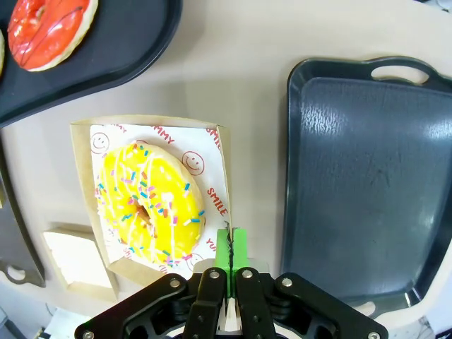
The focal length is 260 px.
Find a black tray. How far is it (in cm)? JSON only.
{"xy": [368, 227], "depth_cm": 31.6}
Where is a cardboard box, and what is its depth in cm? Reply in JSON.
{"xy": [134, 271], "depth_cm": 18.4}
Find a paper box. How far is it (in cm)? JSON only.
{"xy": [73, 251], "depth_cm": 37.3}
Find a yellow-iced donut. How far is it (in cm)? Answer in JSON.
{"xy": [148, 194], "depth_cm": 14.5}
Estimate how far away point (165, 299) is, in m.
0.088
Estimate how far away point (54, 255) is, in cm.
37.3
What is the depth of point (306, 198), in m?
0.308
